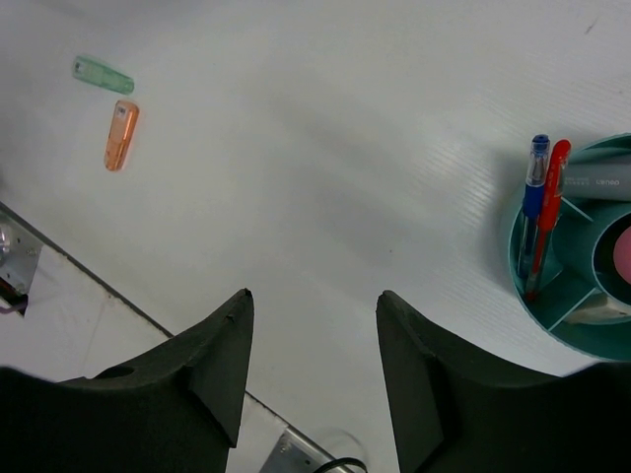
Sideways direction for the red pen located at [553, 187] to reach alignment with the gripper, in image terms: left.
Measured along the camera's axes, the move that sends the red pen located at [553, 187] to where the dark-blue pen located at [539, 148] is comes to 0.020m to the left, 0.019m up and 0.021m back.
